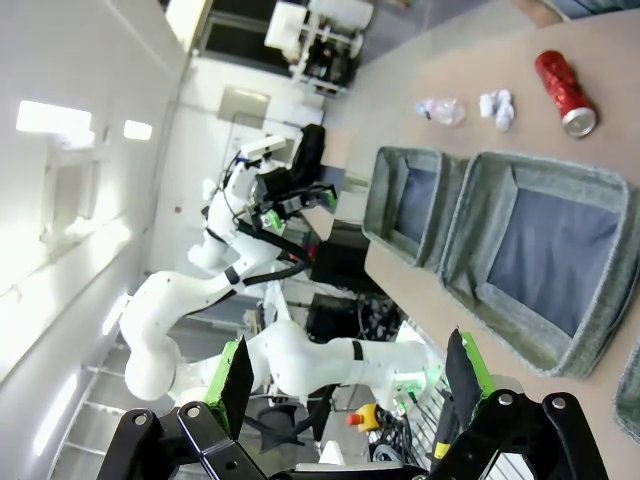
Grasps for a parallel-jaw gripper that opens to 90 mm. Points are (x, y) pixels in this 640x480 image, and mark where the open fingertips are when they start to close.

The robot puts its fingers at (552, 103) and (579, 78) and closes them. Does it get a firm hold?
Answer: Yes

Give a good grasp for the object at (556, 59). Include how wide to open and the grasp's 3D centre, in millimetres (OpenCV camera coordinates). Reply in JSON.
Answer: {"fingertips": [[550, 104], [581, 79]], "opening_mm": 65, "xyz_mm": [336, -214, 384]}

